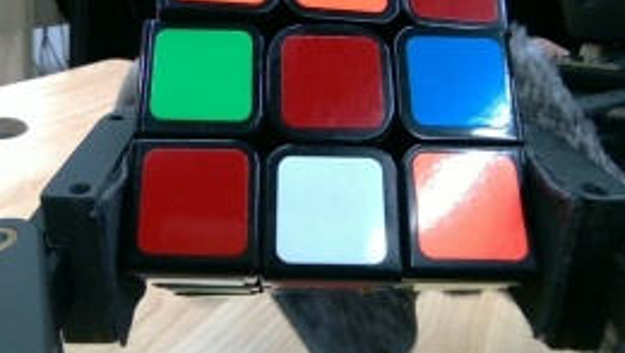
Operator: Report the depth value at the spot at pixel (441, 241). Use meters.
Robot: 0.082 m
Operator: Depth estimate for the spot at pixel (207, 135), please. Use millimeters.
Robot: 84 mm
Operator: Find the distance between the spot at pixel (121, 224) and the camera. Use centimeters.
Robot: 7.8 cm
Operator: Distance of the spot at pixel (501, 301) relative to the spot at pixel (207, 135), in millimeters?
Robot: 343 mm
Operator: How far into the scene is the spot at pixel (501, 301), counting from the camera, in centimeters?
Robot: 38.1 cm
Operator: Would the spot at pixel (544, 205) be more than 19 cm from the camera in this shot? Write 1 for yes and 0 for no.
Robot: 0
